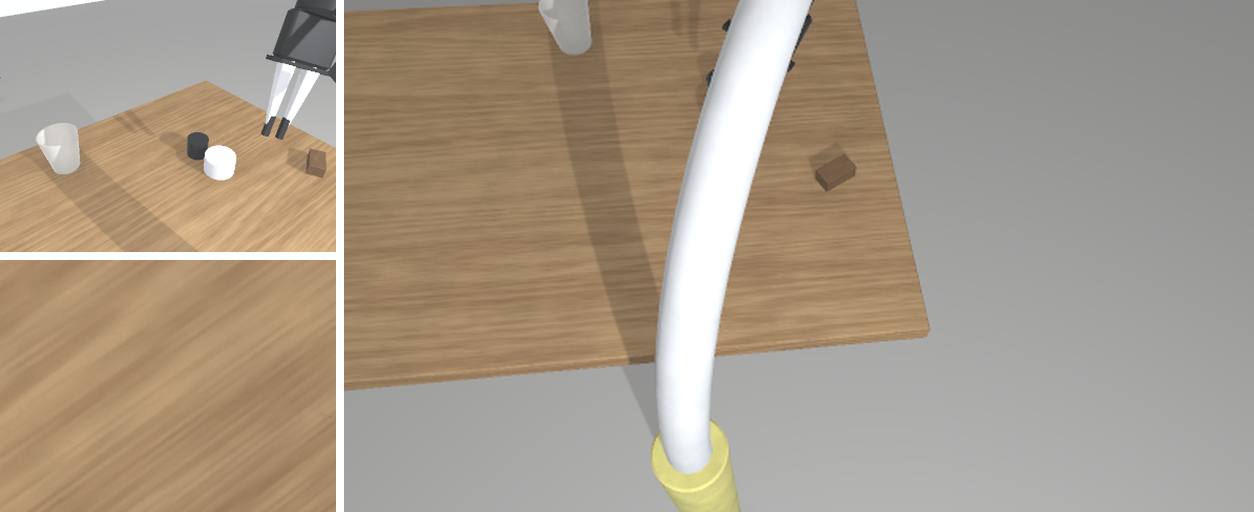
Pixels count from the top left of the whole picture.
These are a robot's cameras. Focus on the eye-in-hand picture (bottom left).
From this vantage point, how far off is point (191, 386)? Roughly is fine. Tell me briefly.
Answer:
Close to 27 centimeters.
From this vantage point, how far off is point (300, 359)? Roughly is fine. Tell me briefly.
Answer:
Close to 29 centimeters.
From this vantage point, how far off is point (82, 262)? Roughly is fine. Tell me briefly.
Answer:
Close to 25 centimeters.
From this vantage point, how far off is point (233, 472)? Roughly is fine. Tell me briefly.
Answer:
Close to 28 centimeters.
